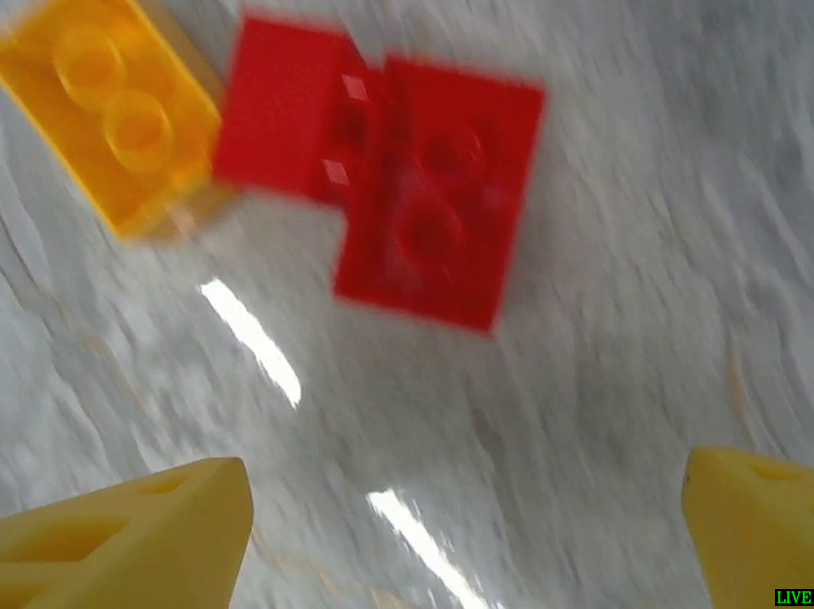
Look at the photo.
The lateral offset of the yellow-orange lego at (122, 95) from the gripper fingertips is 0.068 m to the left.
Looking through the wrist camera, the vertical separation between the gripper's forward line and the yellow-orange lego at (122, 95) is 0.056 m up.
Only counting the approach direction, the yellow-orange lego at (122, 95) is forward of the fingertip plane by 0.044 m.
